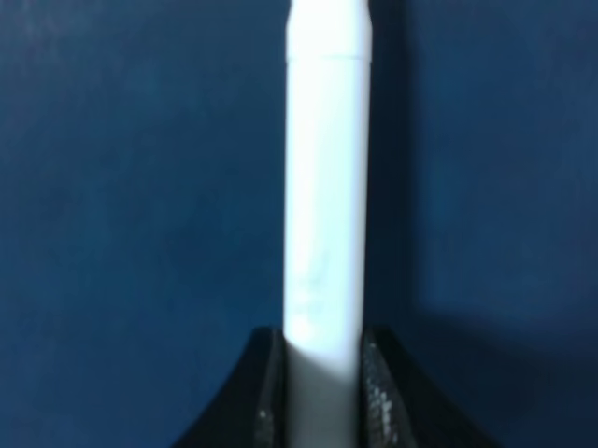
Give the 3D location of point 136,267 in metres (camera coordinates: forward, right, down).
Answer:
(0.145, -0.042, 0.011)

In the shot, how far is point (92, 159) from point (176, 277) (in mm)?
35

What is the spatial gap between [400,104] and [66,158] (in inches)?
3.18

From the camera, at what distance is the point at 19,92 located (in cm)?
13.5

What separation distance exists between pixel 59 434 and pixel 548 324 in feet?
0.44

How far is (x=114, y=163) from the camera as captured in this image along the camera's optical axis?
5.45 inches

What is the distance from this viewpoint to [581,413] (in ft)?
0.51

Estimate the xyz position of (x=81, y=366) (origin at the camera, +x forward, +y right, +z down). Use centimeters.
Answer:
(15.2, -5.8, 3.8)

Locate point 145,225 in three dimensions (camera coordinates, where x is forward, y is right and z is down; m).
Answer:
(0.142, -0.039, 0.000)

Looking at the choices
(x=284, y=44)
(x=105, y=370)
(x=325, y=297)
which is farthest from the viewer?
(x=105, y=370)

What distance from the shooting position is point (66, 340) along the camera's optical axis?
0.492 feet

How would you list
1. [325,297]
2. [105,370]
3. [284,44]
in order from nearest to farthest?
[325,297] < [284,44] < [105,370]

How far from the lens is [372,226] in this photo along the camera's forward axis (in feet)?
0.47

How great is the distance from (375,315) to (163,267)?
0.183 feet

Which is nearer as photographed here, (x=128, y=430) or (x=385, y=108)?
(x=385, y=108)

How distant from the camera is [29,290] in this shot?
0.15 metres

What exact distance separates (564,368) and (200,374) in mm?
96

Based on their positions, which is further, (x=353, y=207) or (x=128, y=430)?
(x=128, y=430)

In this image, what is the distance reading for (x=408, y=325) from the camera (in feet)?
0.49

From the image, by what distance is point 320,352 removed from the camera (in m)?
0.11

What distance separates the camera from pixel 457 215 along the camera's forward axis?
141 mm

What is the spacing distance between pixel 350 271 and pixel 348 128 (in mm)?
28
